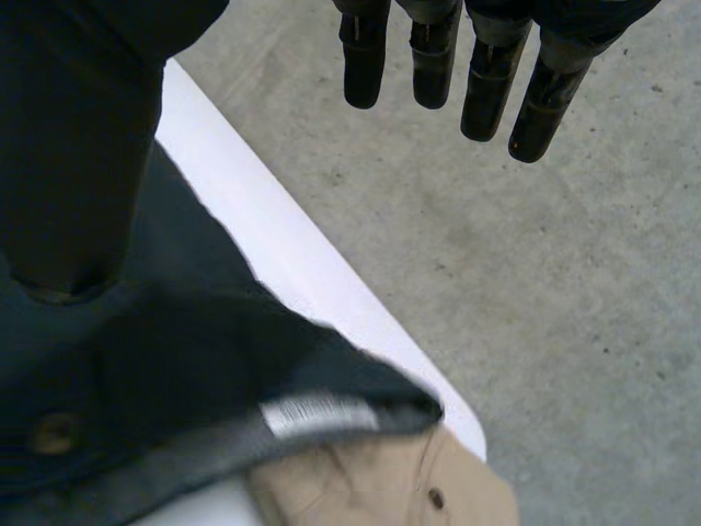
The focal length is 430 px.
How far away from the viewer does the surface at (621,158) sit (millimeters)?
530

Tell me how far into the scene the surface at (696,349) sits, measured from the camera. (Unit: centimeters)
56

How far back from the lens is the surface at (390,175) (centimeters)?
62

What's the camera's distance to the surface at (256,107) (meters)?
0.65

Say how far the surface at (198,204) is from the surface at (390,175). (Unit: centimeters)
28

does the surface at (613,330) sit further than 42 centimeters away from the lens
Yes.

